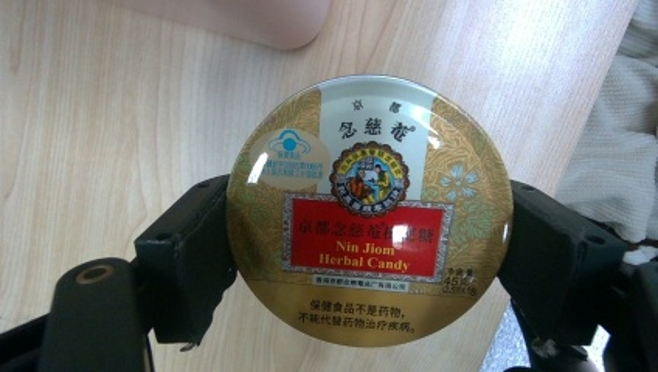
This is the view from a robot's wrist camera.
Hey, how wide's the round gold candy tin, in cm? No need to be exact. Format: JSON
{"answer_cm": 7}
